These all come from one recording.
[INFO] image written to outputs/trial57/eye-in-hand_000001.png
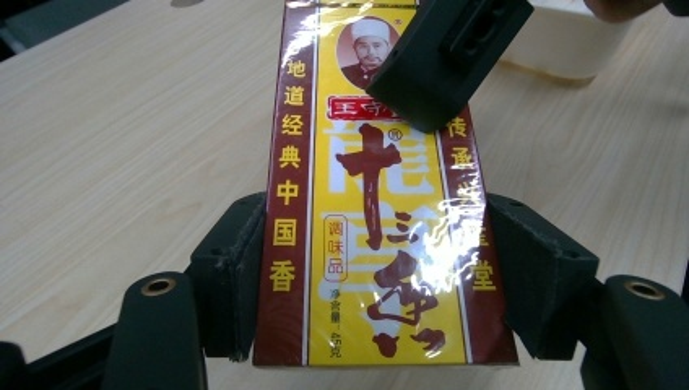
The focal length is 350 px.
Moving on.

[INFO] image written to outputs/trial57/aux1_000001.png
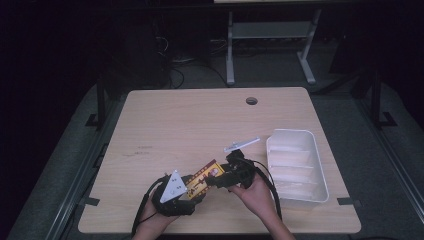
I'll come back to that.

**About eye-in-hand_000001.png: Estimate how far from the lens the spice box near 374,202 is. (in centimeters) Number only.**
8.2

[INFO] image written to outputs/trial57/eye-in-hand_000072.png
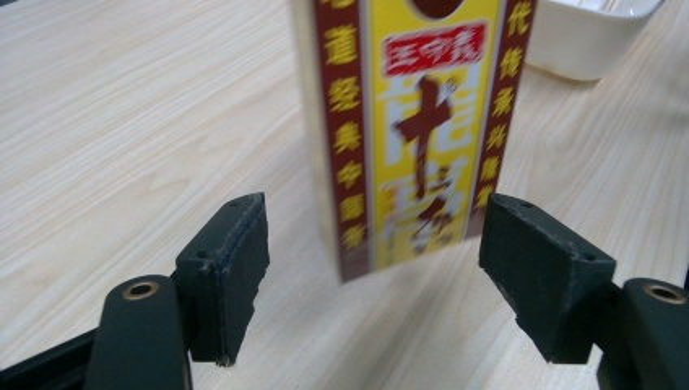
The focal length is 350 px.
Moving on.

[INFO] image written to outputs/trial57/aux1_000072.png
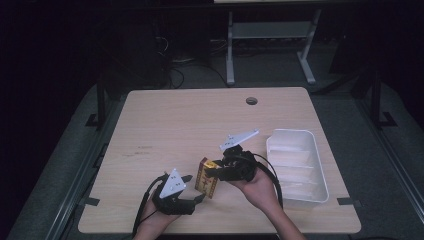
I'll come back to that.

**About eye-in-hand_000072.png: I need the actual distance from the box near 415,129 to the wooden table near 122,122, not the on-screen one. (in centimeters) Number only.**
22.0

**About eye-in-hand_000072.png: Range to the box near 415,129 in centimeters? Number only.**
11.6

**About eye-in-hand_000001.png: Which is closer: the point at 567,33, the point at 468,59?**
point at 468,59

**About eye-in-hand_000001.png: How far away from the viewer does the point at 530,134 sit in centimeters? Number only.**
22.6

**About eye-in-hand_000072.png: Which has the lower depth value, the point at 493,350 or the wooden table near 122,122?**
point at 493,350

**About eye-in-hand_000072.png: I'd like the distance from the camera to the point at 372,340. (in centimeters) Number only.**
15.0

